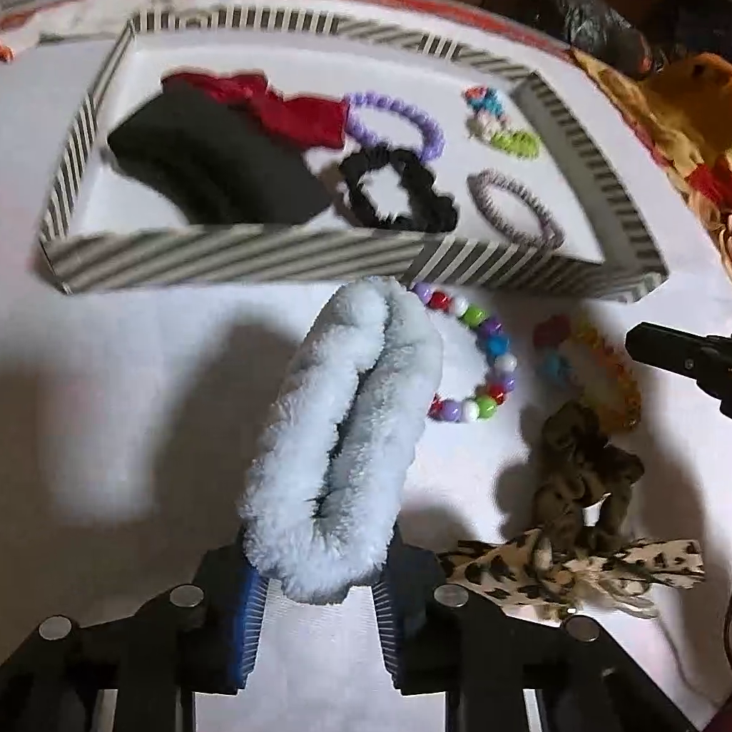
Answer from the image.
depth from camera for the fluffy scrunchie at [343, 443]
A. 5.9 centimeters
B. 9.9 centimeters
B. 9.9 centimeters

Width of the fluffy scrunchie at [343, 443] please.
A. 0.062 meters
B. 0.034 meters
B. 0.034 meters

